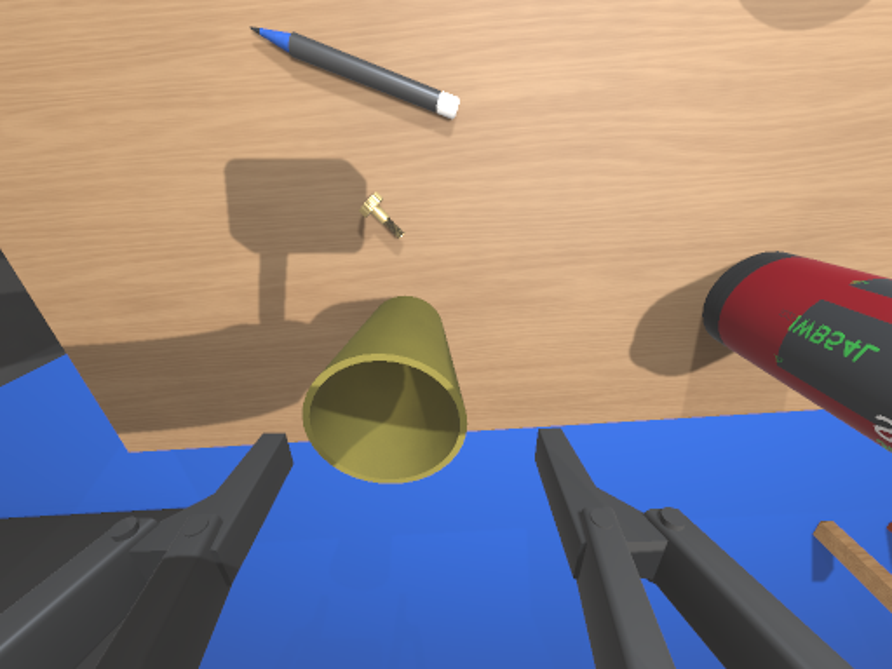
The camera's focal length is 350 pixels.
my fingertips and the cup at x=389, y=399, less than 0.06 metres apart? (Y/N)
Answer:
N.
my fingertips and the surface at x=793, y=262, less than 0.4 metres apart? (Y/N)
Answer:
Y.
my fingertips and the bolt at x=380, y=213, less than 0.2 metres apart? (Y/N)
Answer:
Y.
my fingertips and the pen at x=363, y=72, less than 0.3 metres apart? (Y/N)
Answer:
Y.
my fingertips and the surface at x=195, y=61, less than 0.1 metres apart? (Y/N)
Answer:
N.
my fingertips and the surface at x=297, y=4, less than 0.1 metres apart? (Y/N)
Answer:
N.
